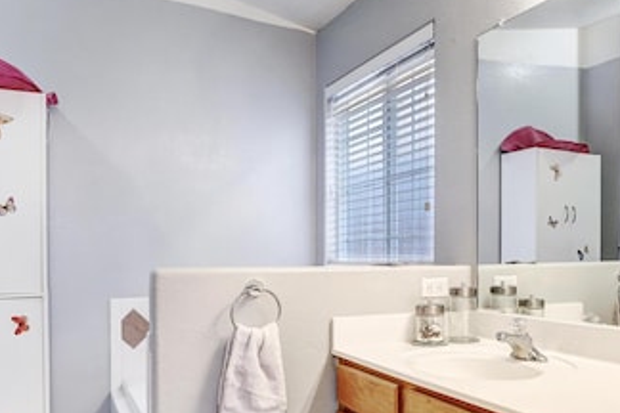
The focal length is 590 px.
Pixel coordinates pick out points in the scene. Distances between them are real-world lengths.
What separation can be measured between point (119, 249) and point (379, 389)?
2.01m

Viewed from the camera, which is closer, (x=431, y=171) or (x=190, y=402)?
(x=190, y=402)

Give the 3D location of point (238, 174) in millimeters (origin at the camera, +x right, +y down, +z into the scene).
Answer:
(-377, -169, 3495)

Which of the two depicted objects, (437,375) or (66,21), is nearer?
(437,375)

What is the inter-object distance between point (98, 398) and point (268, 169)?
1.51m

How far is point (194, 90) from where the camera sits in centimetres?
344

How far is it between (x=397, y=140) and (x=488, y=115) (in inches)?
30.2

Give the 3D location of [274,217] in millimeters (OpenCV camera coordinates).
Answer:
(-184, 70, 3567)

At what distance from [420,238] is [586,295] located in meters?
1.03

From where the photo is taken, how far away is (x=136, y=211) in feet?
10.8

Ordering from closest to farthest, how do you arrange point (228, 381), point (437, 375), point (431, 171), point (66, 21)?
1. point (437, 375)
2. point (228, 381)
3. point (431, 171)
4. point (66, 21)

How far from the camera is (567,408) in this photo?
1.06 m

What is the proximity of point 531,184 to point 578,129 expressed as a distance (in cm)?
27

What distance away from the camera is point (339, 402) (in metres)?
1.91

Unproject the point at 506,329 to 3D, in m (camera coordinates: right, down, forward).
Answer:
(0.68, 0.43, 1.92)

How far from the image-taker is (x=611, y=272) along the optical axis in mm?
1583

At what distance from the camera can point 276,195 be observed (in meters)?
3.58

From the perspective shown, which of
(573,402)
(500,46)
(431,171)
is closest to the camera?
(573,402)

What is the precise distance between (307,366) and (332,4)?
2169 mm

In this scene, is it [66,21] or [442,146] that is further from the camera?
[66,21]

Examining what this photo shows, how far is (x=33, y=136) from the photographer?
285cm

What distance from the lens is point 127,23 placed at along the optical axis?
3355 millimetres

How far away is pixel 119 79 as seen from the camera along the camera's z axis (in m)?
3.32
